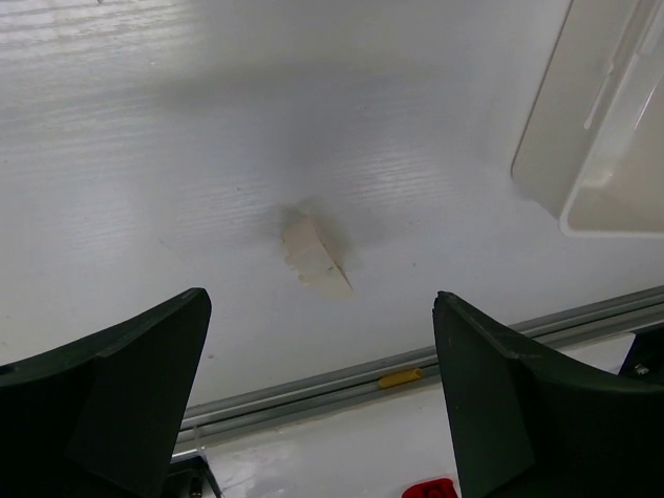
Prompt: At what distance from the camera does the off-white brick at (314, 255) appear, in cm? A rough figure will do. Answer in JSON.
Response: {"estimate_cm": 23}

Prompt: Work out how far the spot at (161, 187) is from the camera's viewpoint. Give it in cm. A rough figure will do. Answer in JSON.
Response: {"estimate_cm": 22}

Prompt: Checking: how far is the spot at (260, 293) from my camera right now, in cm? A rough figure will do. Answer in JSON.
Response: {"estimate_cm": 27}

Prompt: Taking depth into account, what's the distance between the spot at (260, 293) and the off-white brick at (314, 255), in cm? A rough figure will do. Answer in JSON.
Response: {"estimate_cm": 6}

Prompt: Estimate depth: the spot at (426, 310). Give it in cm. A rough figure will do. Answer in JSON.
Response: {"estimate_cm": 32}

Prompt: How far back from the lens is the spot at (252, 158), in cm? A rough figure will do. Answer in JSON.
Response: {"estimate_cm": 23}

